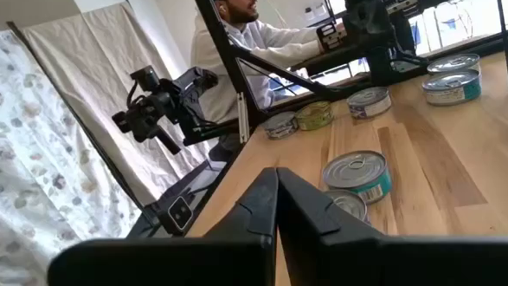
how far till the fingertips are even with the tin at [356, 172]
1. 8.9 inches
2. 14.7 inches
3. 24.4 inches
1. 8.9 inches
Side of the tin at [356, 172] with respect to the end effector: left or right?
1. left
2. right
2. right
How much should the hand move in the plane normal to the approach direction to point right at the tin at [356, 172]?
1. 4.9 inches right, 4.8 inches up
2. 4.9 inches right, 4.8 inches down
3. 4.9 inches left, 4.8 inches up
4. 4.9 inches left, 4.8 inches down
2. 4.9 inches right, 4.8 inches down
